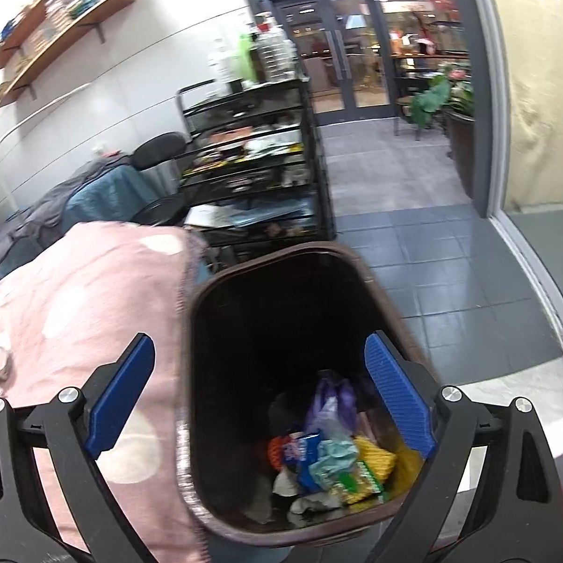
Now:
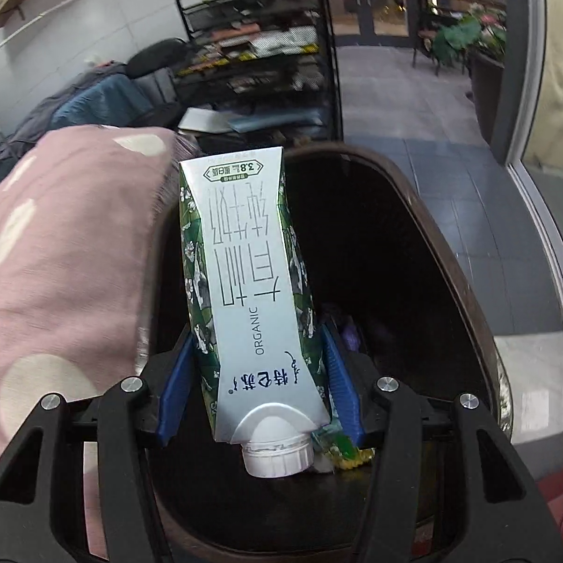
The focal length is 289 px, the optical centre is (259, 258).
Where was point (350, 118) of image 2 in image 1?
[340, 197]
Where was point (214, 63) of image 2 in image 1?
[214, 165]
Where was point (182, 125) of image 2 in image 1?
[189, 221]
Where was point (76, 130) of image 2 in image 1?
[102, 227]
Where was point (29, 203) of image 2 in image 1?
[77, 288]
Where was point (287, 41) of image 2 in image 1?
[275, 142]
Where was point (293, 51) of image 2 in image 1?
[282, 151]
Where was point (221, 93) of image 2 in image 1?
[221, 190]
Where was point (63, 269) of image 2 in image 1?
[117, 341]
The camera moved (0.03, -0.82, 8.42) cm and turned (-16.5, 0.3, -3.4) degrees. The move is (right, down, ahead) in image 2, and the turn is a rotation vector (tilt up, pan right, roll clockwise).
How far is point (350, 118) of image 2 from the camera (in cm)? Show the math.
Same point in image 1: (340, 197)
Lens distortion: too large to triangulate
Depth ≈ 171.1 cm
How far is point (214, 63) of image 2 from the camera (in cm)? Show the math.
Same point in image 1: (214, 165)
Lens distortion: too large to triangulate
Depth ≈ 50.3 cm
